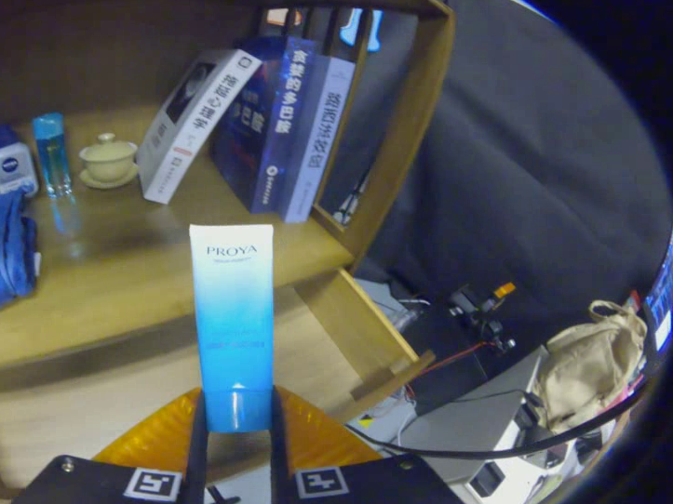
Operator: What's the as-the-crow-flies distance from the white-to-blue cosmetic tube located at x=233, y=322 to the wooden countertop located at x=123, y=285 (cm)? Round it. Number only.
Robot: 18
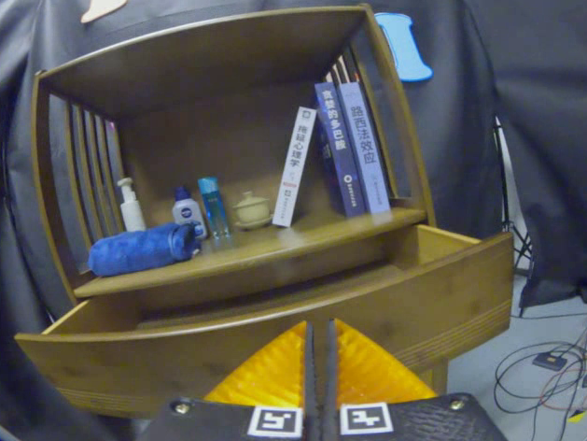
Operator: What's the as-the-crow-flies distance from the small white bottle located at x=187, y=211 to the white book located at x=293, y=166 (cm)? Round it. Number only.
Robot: 26
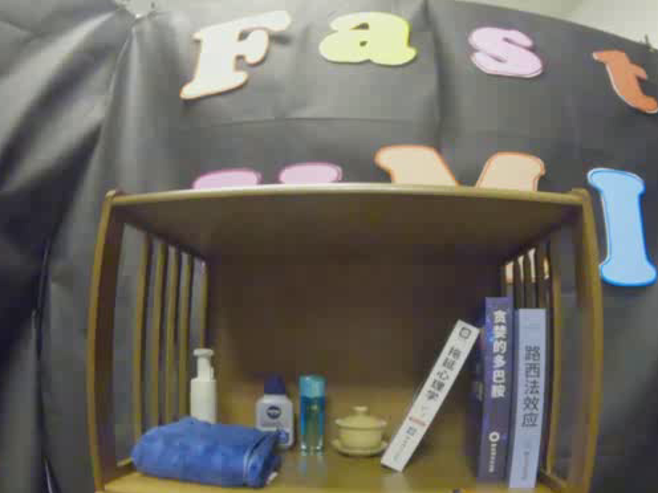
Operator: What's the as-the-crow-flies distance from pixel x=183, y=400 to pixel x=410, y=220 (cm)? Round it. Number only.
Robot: 47
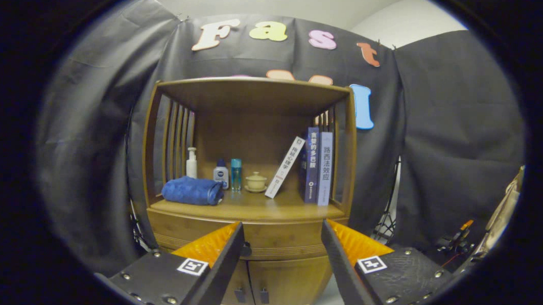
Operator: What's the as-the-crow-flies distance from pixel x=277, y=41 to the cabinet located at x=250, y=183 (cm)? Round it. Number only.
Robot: 91
